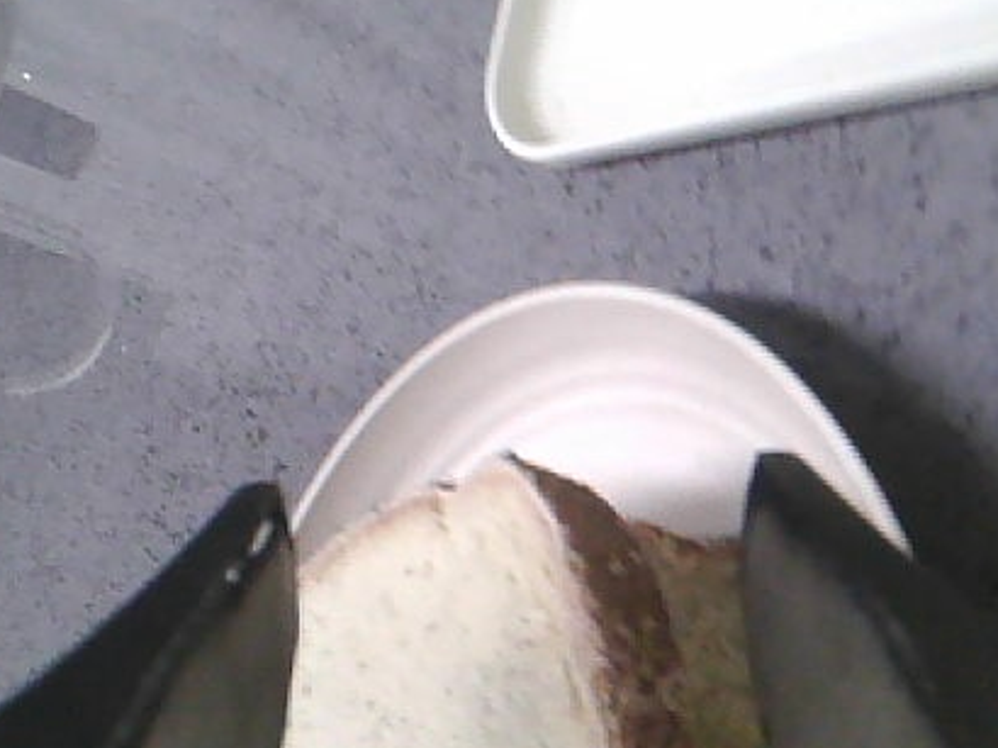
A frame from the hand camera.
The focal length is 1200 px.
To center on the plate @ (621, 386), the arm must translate right.
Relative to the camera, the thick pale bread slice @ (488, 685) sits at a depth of 17 cm.
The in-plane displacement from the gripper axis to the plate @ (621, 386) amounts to 2 cm to the right and 5 cm down.
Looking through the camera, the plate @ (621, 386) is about 25 cm away.
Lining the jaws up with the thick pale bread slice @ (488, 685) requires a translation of 1 cm to the left and 5 cm down.
